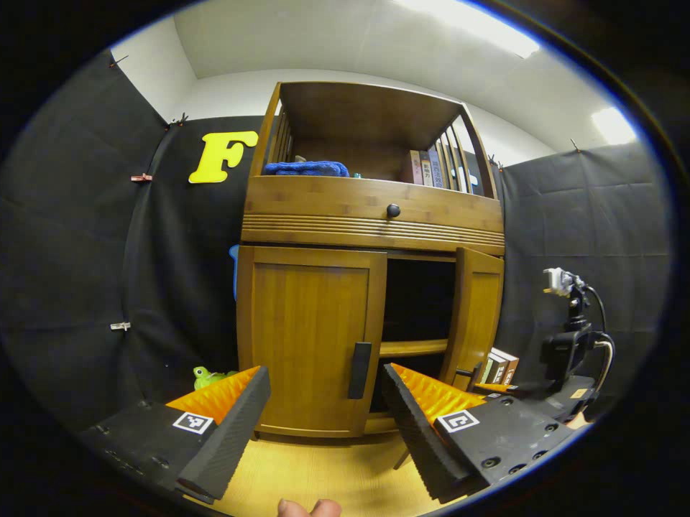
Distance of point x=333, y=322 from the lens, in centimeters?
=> ~41.1 cm.
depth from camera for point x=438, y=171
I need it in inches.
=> ~27.3 in.
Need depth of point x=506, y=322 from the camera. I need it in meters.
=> ~0.933 m.
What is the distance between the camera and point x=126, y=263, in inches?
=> ~24.9 in.
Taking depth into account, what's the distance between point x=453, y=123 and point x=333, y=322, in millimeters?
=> ~828 mm.
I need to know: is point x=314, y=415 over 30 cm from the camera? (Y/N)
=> Y.
